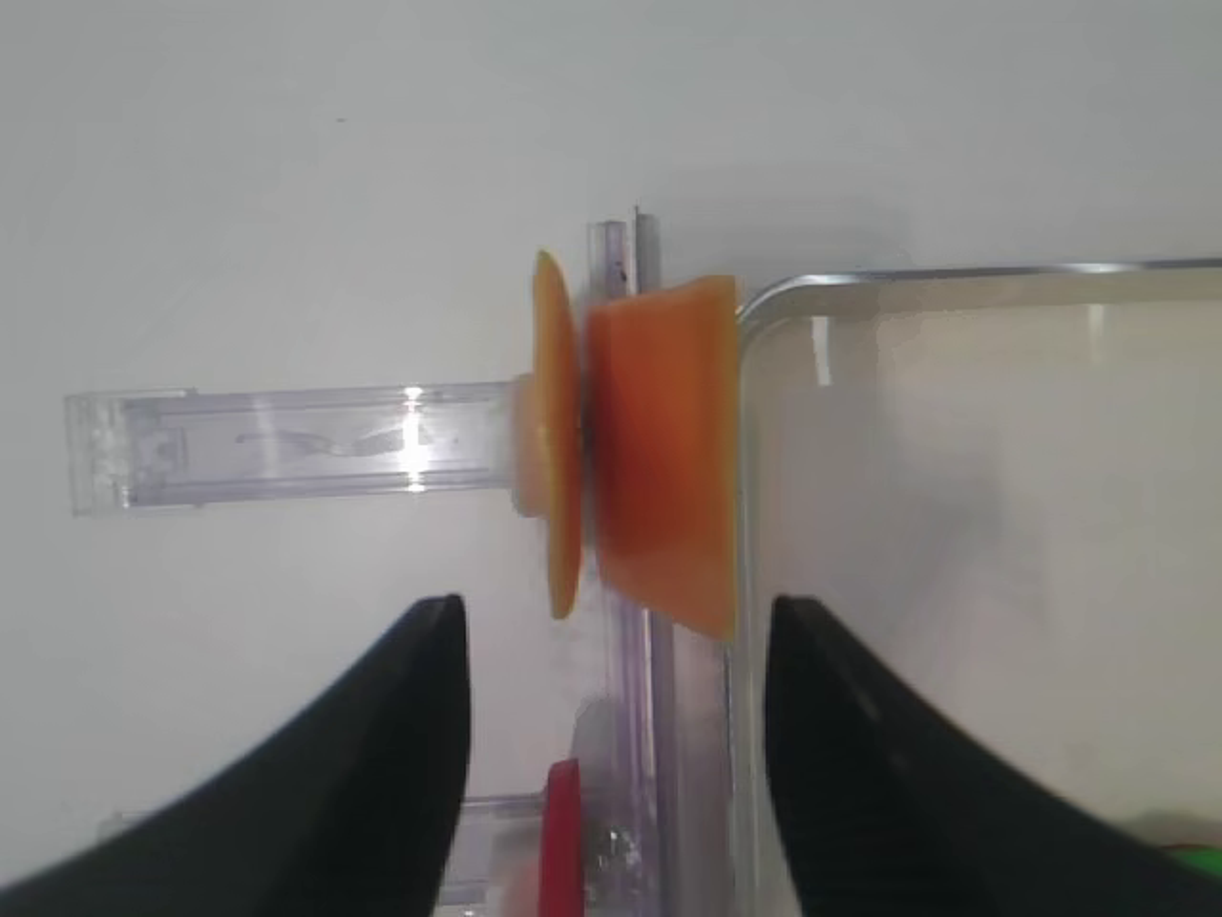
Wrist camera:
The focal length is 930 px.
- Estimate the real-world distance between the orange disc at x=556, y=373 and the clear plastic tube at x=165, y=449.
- 16.3 cm
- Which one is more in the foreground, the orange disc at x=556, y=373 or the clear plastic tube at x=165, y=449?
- the orange disc
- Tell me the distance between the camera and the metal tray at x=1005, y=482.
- 30.4 cm
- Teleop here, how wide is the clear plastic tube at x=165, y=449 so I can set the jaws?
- 3.3 cm
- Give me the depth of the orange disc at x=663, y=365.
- 23.4 cm
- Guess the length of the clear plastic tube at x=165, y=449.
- 13.9 cm
